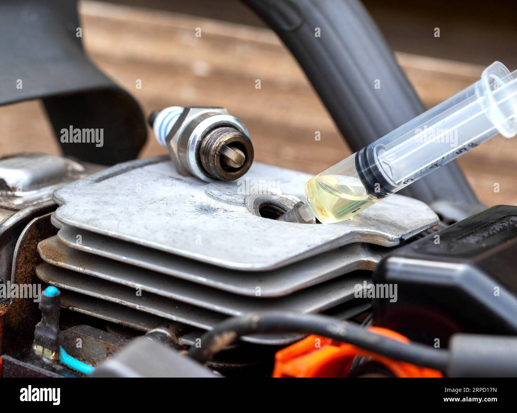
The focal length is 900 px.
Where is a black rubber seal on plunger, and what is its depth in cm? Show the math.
Pixel: (372, 174)
Endpoints: (359, 150), (384, 196)
Span in the image = √((384 − 359)² + (196 − 150)²) = 52 px
Real span ≈ 1.5 cm
Distance from the camera = focal length × real span ÷ span in the image = 900 × 1.5 ÷ 52 = 26.0 cm
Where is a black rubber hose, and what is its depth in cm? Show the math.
Pixel: (315, 328)
Endpoints: (203, 334), (447, 353)
Span in the image = √((447 − 203)² + (353 − 334)²) = 245 px
Real span ≈ 5.7 cm
Distance from the camera = focal length × real span ÷ span in the image = 900 × 5.7 ÷ 245 = 20.9 cm
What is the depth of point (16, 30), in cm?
32.9
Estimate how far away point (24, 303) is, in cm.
26.4
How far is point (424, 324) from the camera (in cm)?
21.9
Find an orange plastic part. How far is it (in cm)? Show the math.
Pixel: (339, 358)
Endpoints: (276, 358), (440, 372)
Span in the image = √((440 − 276)² + (372 − 358)²) = 165 px
Real span ≈ 4.1 cm
Distance from the camera = focal length × real span ÷ span in the image = 900 × 4.1 ÷ 165 = 22.4 cm
